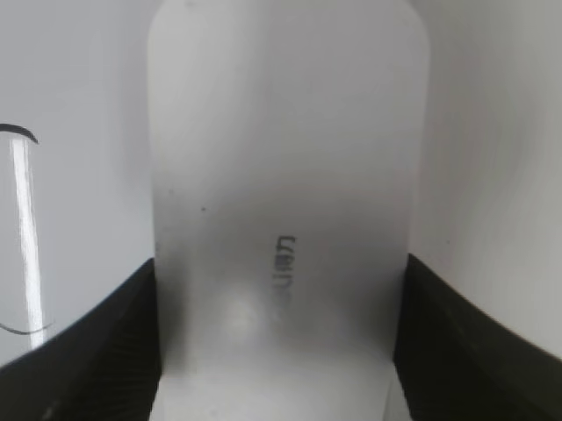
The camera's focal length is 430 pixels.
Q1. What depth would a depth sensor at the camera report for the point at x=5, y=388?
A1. 6.2 centimetres

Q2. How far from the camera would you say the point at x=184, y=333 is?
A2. 11.2 centimetres

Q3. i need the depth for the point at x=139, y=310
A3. 8.9 centimetres

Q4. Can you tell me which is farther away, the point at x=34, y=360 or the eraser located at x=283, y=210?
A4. the eraser located at x=283, y=210

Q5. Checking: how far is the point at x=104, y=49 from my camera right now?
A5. 16.1 centimetres

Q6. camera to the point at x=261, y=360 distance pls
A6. 11.5 centimetres

